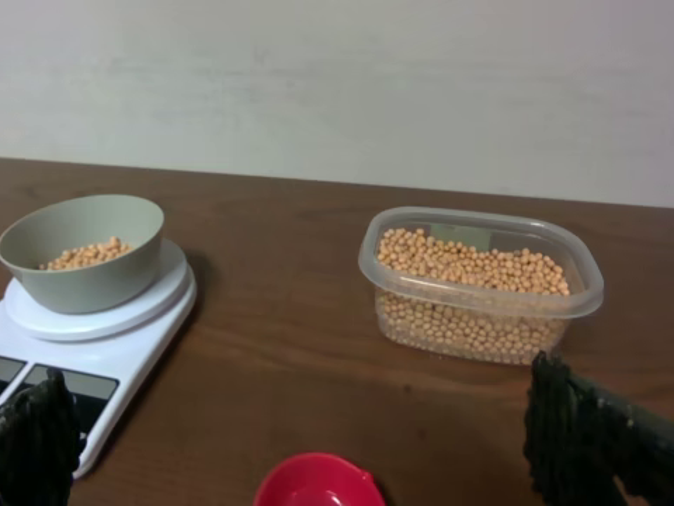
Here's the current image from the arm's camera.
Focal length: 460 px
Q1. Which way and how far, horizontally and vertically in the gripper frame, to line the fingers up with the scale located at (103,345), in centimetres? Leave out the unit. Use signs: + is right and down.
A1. (-13.5, 12.5)

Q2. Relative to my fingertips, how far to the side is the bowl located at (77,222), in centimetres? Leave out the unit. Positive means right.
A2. -18.6

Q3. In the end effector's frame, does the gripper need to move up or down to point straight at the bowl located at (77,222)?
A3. down

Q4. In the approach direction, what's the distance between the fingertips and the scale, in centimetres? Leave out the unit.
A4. 19.5

